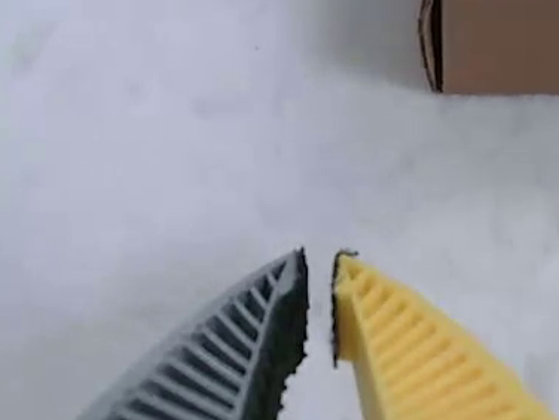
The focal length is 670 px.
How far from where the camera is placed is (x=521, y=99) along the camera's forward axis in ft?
0.603

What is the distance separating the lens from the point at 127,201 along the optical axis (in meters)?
0.201

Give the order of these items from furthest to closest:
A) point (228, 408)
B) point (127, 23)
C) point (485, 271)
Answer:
point (127, 23) > point (485, 271) > point (228, 408)

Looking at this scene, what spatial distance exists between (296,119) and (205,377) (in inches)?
4.28

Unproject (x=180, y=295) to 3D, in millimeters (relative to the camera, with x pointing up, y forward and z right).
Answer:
(-23, 187, -26)

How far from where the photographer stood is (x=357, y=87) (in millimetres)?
197

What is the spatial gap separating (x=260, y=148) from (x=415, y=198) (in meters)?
0.048

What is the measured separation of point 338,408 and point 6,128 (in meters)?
0.133

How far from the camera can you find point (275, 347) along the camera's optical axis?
11.0 centimetres

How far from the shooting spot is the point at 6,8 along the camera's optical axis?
237mm

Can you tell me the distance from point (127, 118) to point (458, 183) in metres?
0.102

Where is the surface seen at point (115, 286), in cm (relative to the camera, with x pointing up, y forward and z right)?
(-2.1, 19.2, -4.4)

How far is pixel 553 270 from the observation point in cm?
16.7

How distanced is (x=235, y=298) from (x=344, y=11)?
4.78 inches

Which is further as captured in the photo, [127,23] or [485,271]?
[127,23]

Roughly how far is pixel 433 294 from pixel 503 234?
0.024m

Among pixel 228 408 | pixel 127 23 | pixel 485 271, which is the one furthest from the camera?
pixel 127 23

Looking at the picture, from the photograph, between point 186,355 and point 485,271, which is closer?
point 186,355

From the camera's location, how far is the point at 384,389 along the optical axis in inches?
3.87

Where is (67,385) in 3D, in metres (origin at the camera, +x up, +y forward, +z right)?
(-0.045, 0.186, -0.054)

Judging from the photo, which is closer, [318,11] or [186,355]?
[186,355]

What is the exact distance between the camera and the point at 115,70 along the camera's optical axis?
218 millimetres

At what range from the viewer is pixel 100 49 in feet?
0.729
